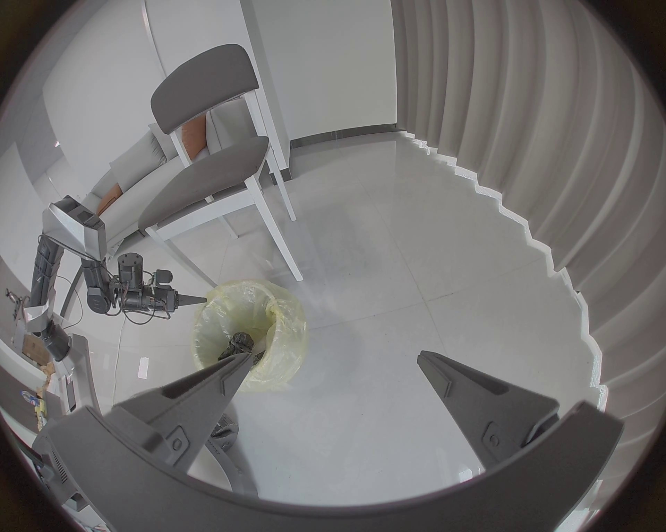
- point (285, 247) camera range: 20.7 in
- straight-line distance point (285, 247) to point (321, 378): 15.7 in
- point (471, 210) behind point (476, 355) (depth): 13.5 in
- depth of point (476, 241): 25.3 in
